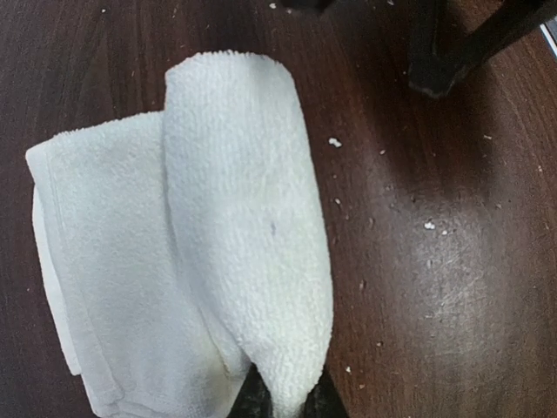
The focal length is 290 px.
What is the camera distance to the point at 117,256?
102 mm

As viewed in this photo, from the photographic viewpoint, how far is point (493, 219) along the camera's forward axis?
10.4 cm

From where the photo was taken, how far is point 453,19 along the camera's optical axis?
11.3cm

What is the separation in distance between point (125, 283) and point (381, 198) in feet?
0.346

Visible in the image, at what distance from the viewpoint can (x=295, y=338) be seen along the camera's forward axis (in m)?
0.069

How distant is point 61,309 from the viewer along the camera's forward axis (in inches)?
3.97

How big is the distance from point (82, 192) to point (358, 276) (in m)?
0.117

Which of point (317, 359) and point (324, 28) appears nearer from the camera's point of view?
point (317, 359)

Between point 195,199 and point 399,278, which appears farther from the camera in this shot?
point 399,278

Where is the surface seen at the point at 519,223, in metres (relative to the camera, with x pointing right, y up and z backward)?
(0.104, -0.002, -0.103)

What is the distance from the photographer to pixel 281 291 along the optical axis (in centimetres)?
7.0

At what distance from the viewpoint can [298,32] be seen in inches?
4.68

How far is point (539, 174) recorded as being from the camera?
10.3 centimetres

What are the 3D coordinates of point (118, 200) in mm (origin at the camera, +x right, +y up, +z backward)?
(-66, 7, -104)

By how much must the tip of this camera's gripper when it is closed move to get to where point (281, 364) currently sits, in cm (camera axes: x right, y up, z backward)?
(-0.2, 1.7, 2.6)

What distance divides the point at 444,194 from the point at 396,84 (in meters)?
0.051

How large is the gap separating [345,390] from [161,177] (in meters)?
0.112

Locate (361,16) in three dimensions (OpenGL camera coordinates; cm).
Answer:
(3.7, 9.8, -11.7)

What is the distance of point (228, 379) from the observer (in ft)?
0.300

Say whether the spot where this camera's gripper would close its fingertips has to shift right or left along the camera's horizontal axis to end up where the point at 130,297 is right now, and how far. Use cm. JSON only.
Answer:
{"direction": "left", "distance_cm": 6.2}

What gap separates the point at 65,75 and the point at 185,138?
0.145 m

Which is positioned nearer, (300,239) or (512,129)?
(300,239)

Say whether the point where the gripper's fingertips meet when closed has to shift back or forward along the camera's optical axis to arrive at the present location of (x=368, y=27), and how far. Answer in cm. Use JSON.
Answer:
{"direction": "forward", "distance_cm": 2.3}

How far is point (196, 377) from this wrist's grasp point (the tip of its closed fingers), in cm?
3.5

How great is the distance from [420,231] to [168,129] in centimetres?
9.6
